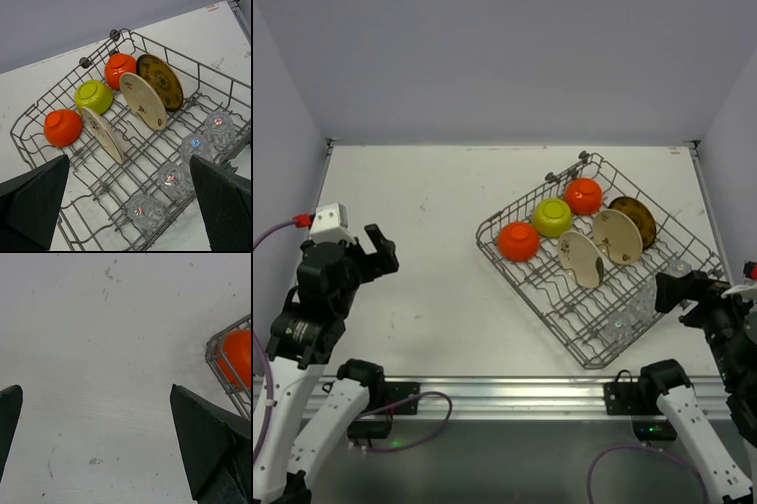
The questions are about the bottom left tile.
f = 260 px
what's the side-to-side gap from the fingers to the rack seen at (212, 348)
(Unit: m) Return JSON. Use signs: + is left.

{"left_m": -0.203}

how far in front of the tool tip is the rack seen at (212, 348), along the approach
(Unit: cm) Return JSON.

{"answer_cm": 24.5}

